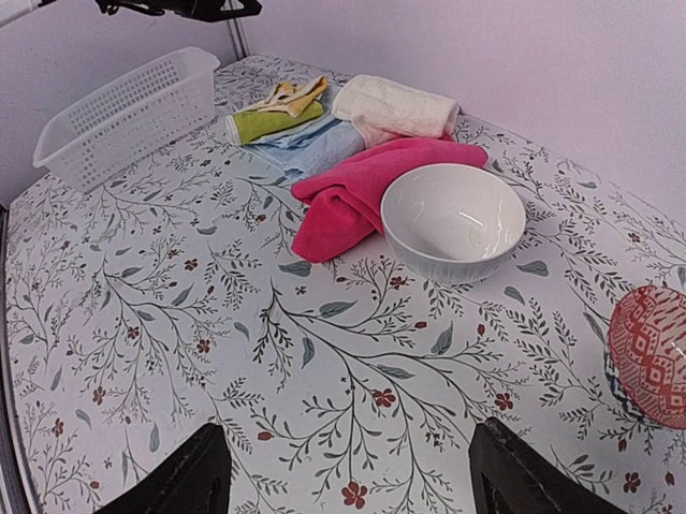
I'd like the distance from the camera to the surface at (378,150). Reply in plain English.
Around 35.4 centimeters.
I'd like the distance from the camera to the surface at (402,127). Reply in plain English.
Around 40.8 centimeters.
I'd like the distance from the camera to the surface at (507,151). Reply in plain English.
Around 42.7 centimeters.
